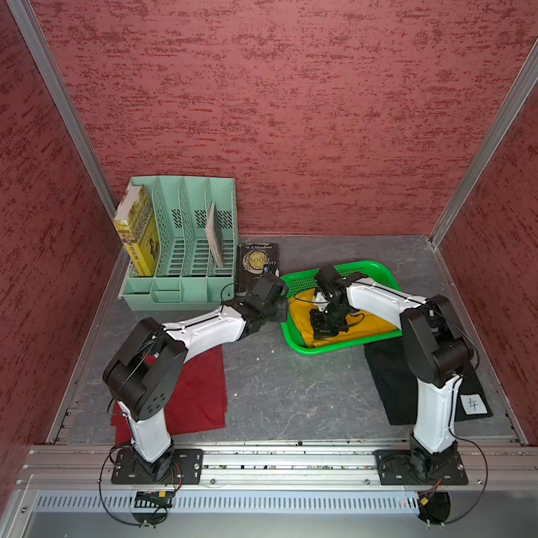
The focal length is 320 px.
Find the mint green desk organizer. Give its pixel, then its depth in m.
(187, 278), 1.004 m
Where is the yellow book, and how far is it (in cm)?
(135, 226), 94.9 cm
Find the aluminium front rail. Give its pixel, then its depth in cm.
(507, 465), 77.5 cm
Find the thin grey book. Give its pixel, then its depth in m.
(213, 228), 0.999 m
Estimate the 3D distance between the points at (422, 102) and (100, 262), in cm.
109.5
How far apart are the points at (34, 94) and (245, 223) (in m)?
0.706
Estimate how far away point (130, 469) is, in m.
0.745
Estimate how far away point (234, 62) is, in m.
0.802
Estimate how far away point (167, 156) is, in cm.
101.0
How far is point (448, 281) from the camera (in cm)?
116.4
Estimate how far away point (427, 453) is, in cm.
64.6
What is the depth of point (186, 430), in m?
0.797
